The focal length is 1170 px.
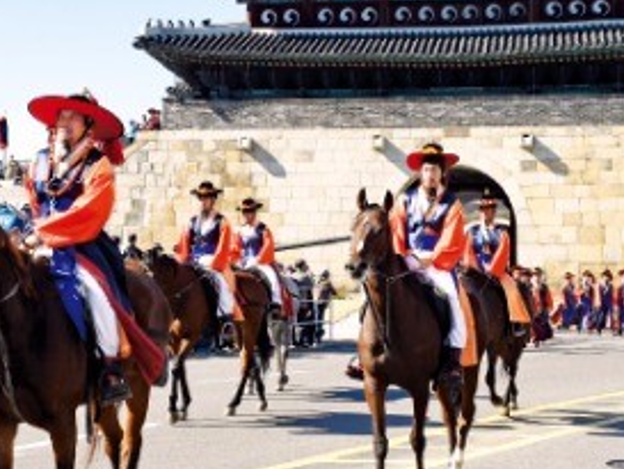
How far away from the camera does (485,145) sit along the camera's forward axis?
40.0m

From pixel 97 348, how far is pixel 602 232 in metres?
34.2

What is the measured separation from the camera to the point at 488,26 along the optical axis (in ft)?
138

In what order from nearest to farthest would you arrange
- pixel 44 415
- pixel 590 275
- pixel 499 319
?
pixel 44 415 → pixel 499 319 → pixel 590 275

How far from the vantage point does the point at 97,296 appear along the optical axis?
6.97m

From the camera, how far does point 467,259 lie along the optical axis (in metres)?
12.9

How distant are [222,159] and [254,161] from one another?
1130 millimetres

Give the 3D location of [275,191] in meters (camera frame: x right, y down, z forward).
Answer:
(-1.28, -1.52, 40.67)

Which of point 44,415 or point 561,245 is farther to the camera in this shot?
point 561,245

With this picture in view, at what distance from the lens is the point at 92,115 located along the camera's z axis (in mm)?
7371

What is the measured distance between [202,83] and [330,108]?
16.2 ft

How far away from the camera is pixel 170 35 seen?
40.9 m

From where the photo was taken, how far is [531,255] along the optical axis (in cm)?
3962

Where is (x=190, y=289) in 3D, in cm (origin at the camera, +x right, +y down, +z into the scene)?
(-146, 66, 1401)

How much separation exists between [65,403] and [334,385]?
1172 centimetres

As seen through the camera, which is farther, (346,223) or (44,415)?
(346,223)

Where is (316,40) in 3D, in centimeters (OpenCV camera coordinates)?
(16, -693, 4165)

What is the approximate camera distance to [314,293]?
3050cm

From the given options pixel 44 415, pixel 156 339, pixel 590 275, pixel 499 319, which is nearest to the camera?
pixel 44 415

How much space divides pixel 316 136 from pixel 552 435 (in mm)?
28905

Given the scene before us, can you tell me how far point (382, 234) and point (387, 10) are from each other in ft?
115

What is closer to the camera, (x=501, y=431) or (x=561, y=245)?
(x=501, y=431)

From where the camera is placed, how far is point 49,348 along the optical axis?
6.42 meters
